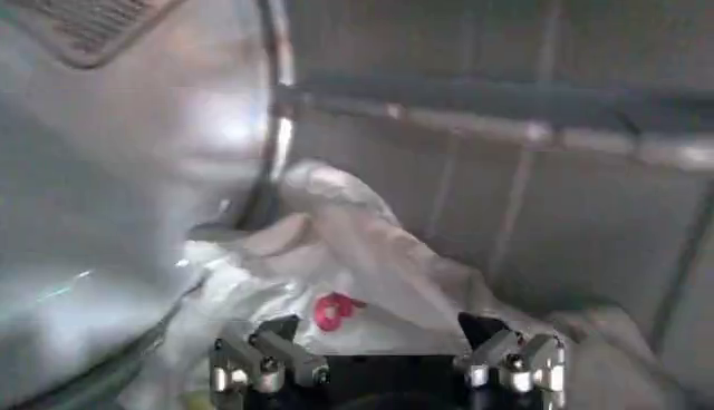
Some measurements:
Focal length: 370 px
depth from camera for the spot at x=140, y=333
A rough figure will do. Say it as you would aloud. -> thirty-eight centimetres
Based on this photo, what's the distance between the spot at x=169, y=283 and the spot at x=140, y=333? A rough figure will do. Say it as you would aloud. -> six centimetres
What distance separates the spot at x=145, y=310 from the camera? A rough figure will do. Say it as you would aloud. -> thirty-eight centimetres
